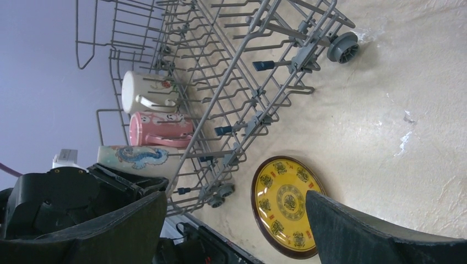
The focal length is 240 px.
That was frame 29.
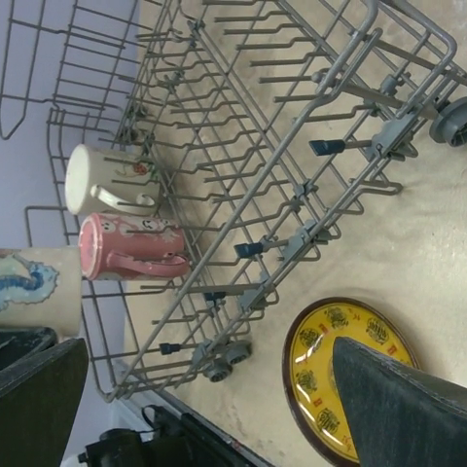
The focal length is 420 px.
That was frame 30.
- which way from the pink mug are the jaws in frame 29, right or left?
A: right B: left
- A: right
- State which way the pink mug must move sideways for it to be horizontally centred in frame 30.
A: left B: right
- B: right
